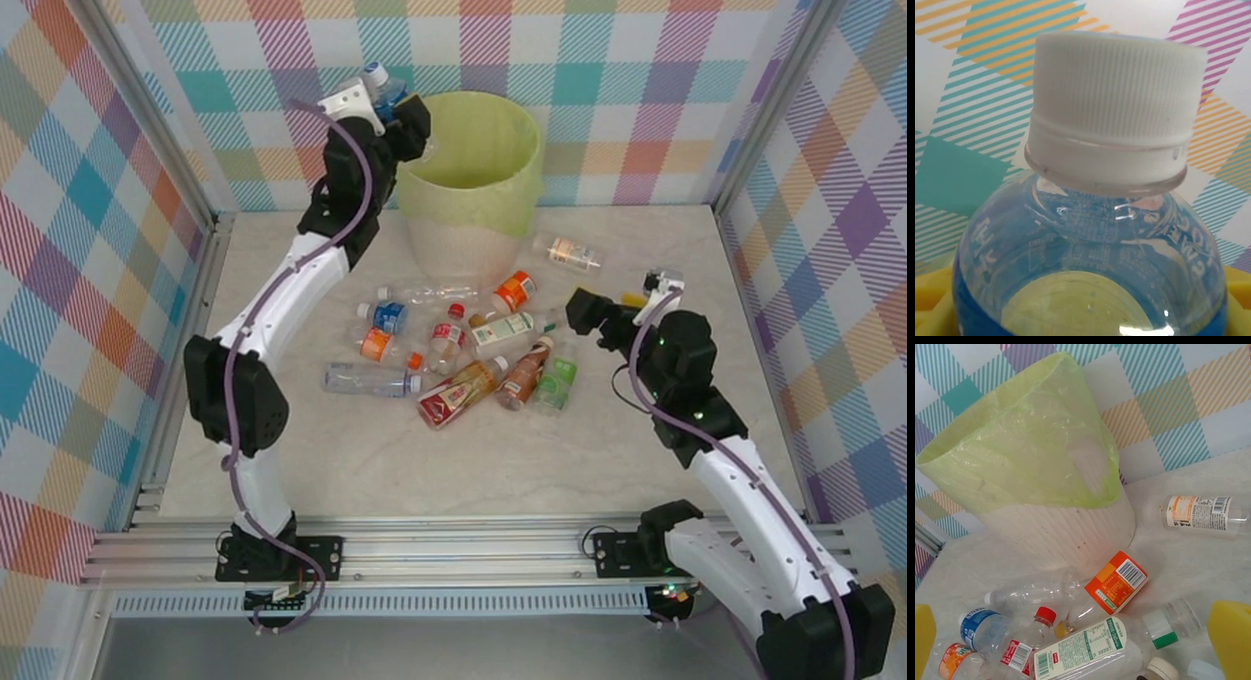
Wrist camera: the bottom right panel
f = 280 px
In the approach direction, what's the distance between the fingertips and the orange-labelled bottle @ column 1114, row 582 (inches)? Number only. 8.8
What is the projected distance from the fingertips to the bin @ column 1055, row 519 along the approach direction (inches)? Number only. 10.4
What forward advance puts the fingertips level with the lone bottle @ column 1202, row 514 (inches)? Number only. 10.6
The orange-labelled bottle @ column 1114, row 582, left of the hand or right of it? right
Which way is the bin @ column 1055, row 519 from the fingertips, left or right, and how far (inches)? 0.6 left
